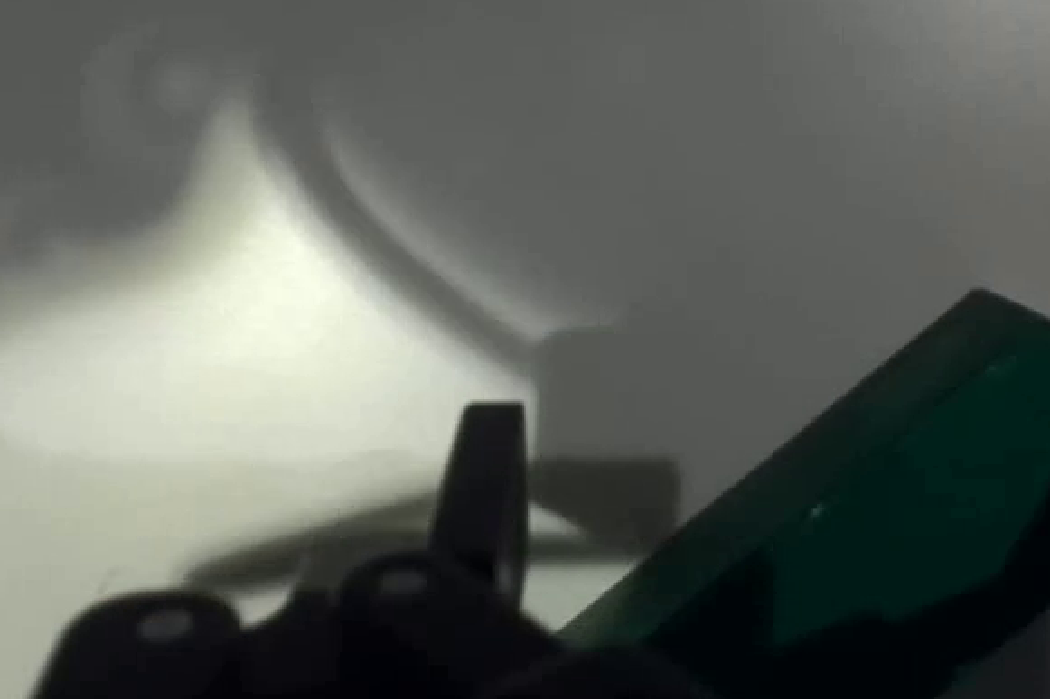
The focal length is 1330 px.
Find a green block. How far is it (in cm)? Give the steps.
Pixel: (978, 475)
Opposite edges: (785, 444), (968, 669)
Span in the image = √((968 - 785)² + (669 - 444)²) = 290 px
Actual span ≈ 4.4 cm
Depth = focal length × actual span / span in the image = 1330 × 4.4 / 290 = 20.2 cm
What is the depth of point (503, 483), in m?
0.136
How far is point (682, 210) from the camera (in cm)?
21.6
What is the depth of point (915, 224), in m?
0.217
